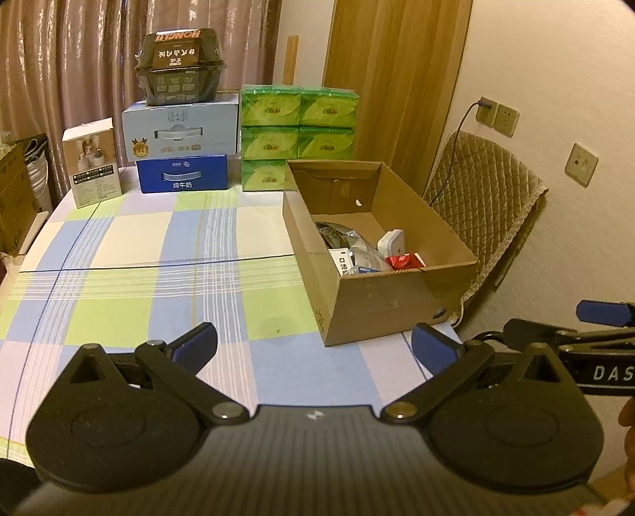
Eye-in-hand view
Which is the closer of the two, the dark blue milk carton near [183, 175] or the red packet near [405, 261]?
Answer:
Going with the red packet.
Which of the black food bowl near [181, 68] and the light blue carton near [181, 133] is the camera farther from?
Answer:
My answer is the light blue carton.
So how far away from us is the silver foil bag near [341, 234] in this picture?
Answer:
It's 49.3 cm away.
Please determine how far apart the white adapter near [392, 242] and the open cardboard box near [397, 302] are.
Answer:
It's about 15.9 cm.
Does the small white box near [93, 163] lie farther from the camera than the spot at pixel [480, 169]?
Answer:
no
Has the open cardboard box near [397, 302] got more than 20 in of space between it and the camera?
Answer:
no
